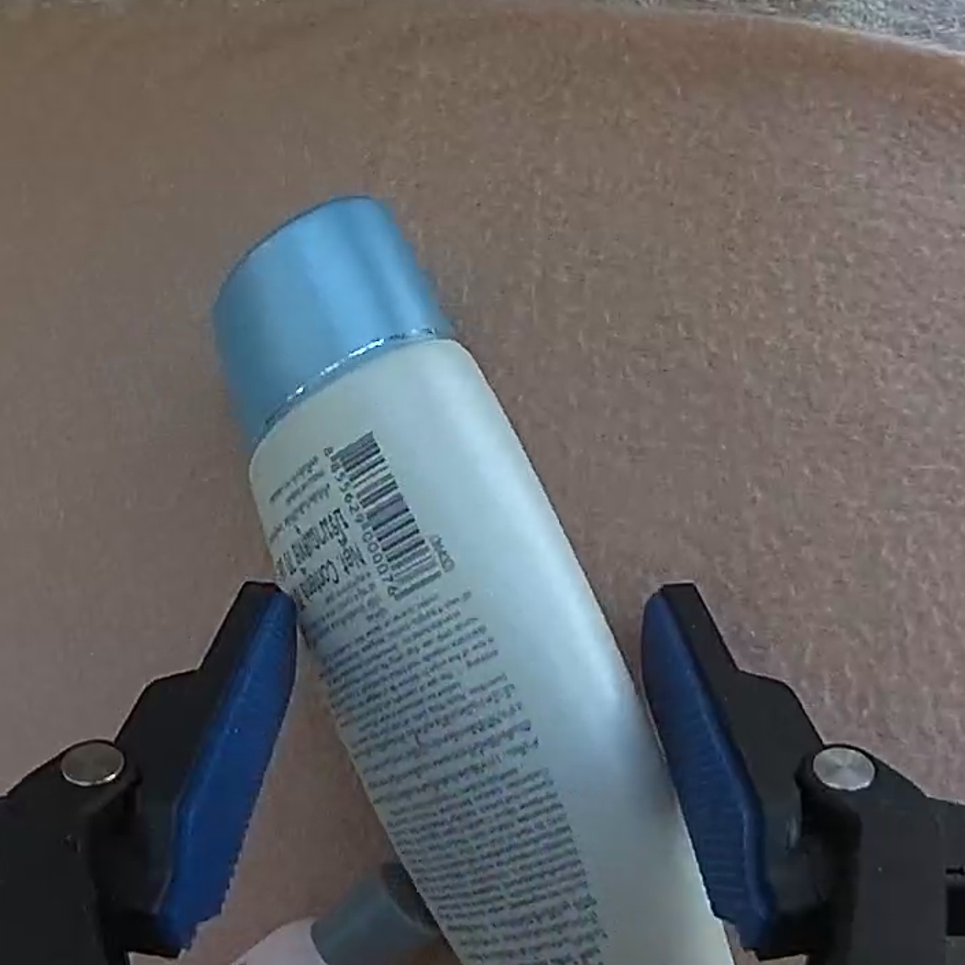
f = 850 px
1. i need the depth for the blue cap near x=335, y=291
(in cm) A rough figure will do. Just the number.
12
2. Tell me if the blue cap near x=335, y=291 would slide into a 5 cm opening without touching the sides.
Yes
